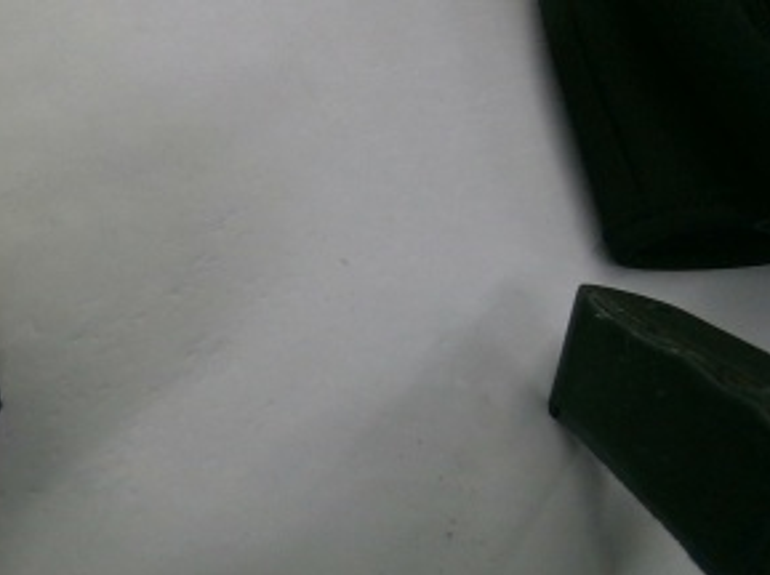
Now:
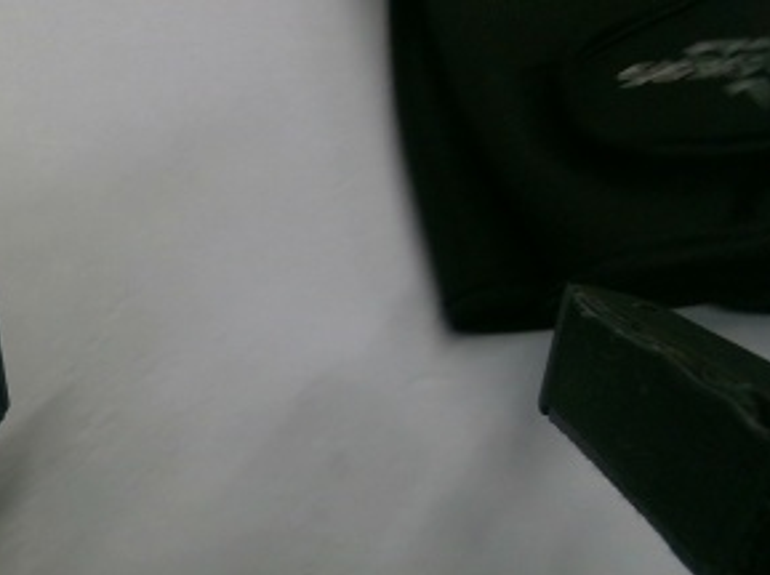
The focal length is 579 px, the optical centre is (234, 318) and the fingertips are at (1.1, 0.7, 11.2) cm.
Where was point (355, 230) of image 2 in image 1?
[493, 148]
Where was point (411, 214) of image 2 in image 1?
[558, 132]
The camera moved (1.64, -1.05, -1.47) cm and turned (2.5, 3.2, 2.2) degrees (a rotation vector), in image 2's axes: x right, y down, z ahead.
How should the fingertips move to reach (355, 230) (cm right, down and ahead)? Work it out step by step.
Match in image 1: (493, 148)
Lens distortion: small
Without the rotation = (493, 148) rotated by (-2.5, -3.2, -2.2) degrees = (446, 170)
Shift in x = 446 - 355 = 91 px
Pixels from centre = 446 - 234 = 212 px
Depth = (focal length * move right - pixels from centre * move ahead) / shift = (579 * 1.64 - 212 * (-1.47)) / 91 = (949.56 - (-311.64)) / 91 = 1261.2 / 91 = 13.9 cm
Right of the camera = (x - centre x) * depth / focal length = (355 - 234) * 13.9 / 579 = 2.9 cm
Down from the camera = (y - centre y) * depth / focal length = (230 - 318) * 13.9 / 579 = -2.1 cm
Offset = (right, down, depth) - fingertips = (2.9, -2.1, 13.9) - (1.1, 0.7, 11.2) = (1.8, -2.8, 2.7) cm
Would closing now pinch that exact spot? no
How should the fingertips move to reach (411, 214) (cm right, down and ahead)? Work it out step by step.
Match in image 1: (558, 132)
Lens distortion: small
Without the rotation = (558, 132) rotated by (-2.5, -3.2, -2.2) degrees = (506, 153)
Shift in x = 506 - 411 = 95 px
Pixels from centre = 506 - 234 = 272 px
Depth = (focal length * move right - pixels from centre * move ahead) / shift = (579 * 1.64 - 272 * (-1.47)) / 95 = (949.56 - (-399.84)) / 95 = 1349.4 / 95 = 14.2 cm
Right of the camera = (x - centre x) * depth / focal length = (411 - 234) * 14.2 / 579 = 4.3 cm
Down from the camera = (y - centre y) * depth / focal length = (214 - 318) * 14.2 / 579 = -2.6 cm
Offset = (right, down, depth) - fingertips = (4.3, -2.6, 14.2) - (1.1, 0.7, 11.2) = (3.2, -3.3, 3.0) cm
Would closing now pinch that exact spot? no
